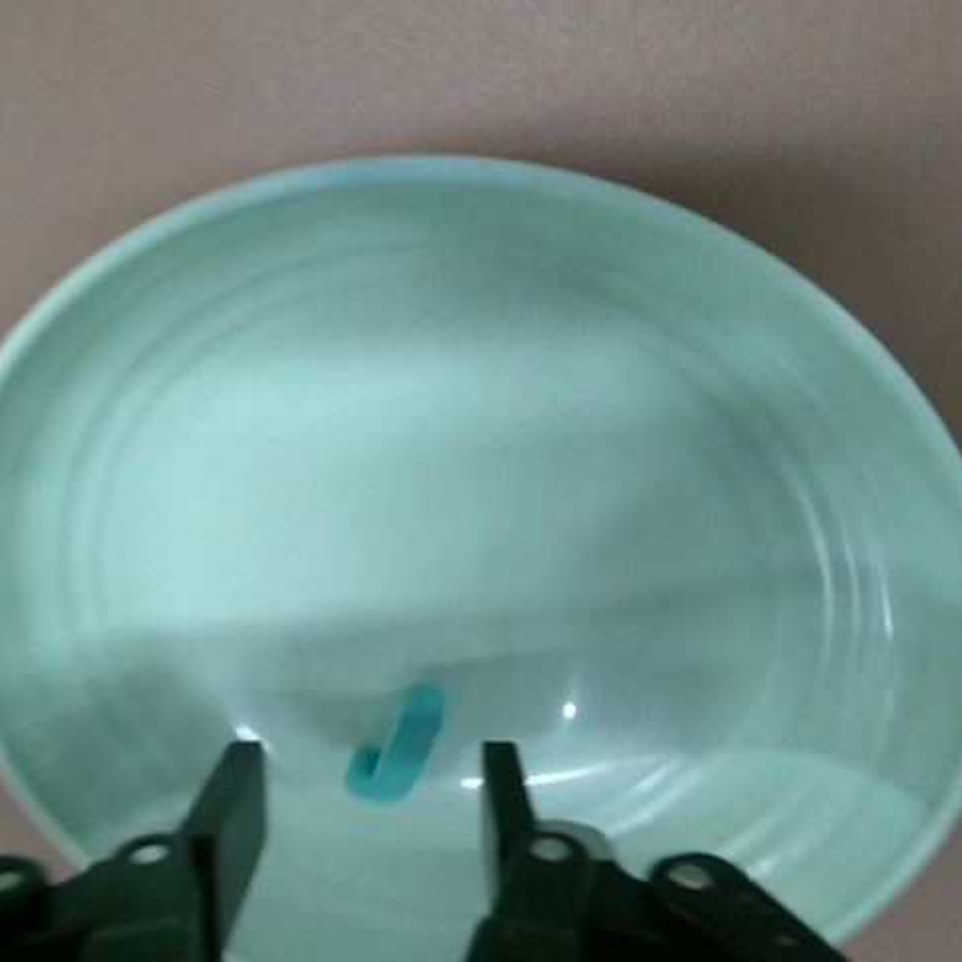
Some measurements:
Which gripper-frame move puts the fingers right at the green plate @ (453,401)?
Answer:
0.017 meters to the right, then 0.080 meters up, then 0.016 meters back.
